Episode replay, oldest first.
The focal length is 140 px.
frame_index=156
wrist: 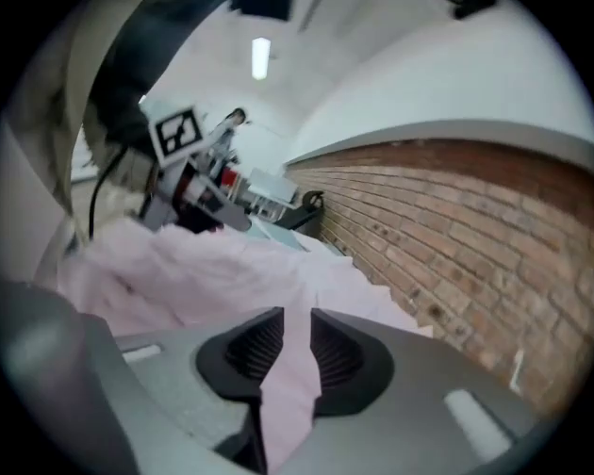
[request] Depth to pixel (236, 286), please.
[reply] Around 23.6 cm.
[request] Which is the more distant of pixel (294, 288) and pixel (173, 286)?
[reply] Pixel (294, 288).
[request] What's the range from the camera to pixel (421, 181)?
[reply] Around 43.9 cm.
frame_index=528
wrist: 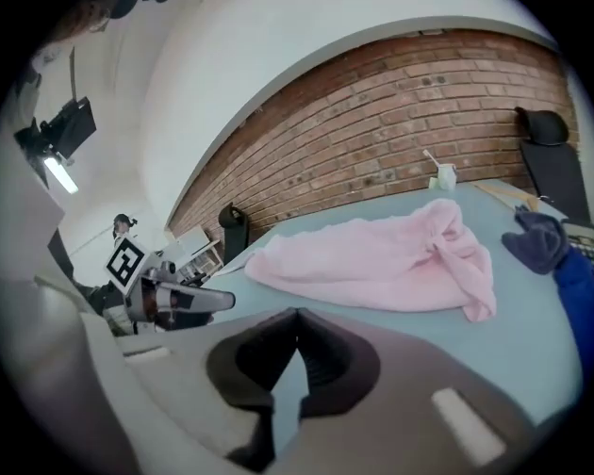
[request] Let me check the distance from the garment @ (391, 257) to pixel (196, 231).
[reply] Around 182.0 cm.
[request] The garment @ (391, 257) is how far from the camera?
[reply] Around 23.5 cm.
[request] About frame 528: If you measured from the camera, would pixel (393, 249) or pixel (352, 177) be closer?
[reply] Pixel (393, 249).
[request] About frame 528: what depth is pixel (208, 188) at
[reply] Around 119.7 cm.
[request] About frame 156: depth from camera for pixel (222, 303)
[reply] Around 19.2 cm.
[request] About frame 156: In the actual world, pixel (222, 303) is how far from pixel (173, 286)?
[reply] Around 8.4 cm.
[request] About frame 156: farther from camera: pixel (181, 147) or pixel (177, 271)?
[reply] Pixel (177, 271).
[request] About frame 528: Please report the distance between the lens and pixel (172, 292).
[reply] Around 13.8 cm.
